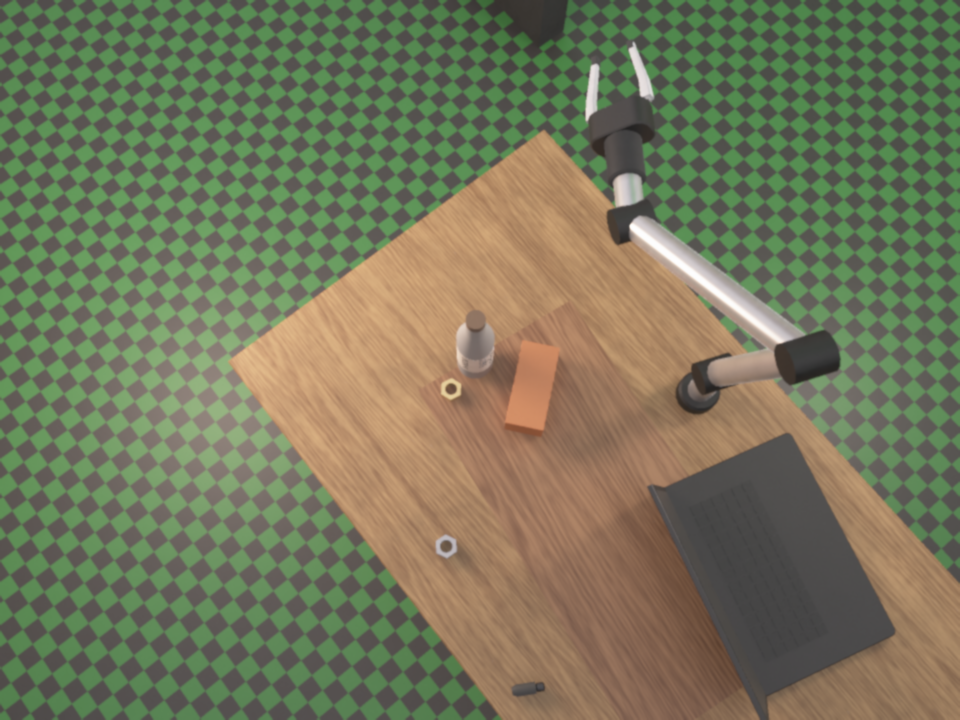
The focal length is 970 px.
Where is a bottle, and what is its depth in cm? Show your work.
Pixel: (475, 346)
Edges: (456, 344), (493, 344)
Size in the image = 493 − 456 = 37 px
Physical size ≈ 5.7 cm
Depth = focal length × physical size ÷ size in the image = 970 × 5.7 ÷ 37 = 149.4 cm
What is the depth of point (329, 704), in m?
2.15
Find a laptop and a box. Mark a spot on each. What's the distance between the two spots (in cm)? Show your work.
Laptop: at (772, 567), depth ≈ 155.3 cm
Box: at (532, 388), depth ≈ 158.8 cm
Gap in the image plane ≈ 47.5 cm
Depth gap = 158.8 − 155.3 = 3.5 cm
Distance = √(gap in the image plane² + depth gap²) = √(47.5² + 3.5²) = 47.6 cm
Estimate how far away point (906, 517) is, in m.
2.28
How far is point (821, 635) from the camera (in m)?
1.53
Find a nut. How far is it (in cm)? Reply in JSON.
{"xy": [446, 385], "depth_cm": 162.9}
